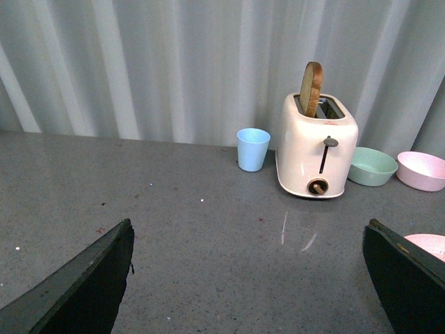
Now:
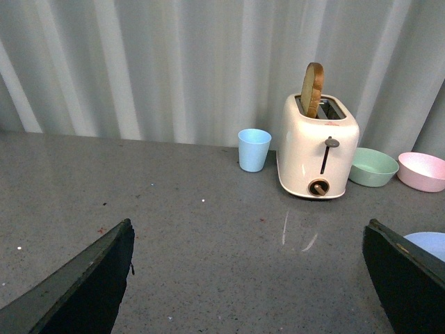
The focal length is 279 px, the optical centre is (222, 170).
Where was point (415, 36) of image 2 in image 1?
[414, 35]
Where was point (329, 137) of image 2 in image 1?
[328, 136]
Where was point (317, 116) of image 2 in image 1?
[316, 115]
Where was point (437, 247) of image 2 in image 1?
[436, 246]
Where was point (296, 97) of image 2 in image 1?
[295, 96]
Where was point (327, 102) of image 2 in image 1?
[326, 101]
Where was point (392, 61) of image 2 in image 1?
[391, 60]
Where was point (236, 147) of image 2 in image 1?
[235, 147]
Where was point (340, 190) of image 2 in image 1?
[339, 189]
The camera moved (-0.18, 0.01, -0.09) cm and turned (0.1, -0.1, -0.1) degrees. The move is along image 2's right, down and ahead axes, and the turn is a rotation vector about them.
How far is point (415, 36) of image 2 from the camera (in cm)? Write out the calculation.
Match in image 1: (414, 35)
Lens distortion: small
With the camera's turn undone = (414, 35) rotated by (-0.1, 0.1, 0.1) degrees = (415, 36)
Shift in x = 415 − 415 = 0 px, too small to triangulate
Estimated depth ≈ 61.4 cm
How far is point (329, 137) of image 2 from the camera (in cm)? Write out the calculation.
Match in image 1: (328, 136)
Lens distortion: small
With the camera's turn undone = (328, 136) rotated by (-0.1, 0.1, 0.1) degrees = (329, 137)
Shift in x = 329 − 329 = 0 px, too small to triangulate
Estimated depth ≈ 49.3 cm
